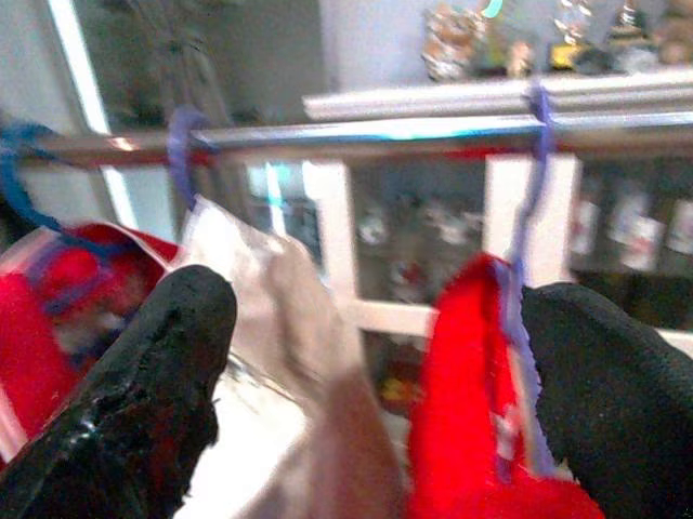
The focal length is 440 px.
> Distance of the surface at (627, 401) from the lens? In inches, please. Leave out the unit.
2.7
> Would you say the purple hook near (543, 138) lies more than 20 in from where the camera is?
nope
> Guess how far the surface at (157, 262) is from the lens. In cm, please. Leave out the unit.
36.1
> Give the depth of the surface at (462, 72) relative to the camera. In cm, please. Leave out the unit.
89.0
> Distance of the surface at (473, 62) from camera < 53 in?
yep
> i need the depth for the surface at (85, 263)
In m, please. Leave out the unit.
0.327
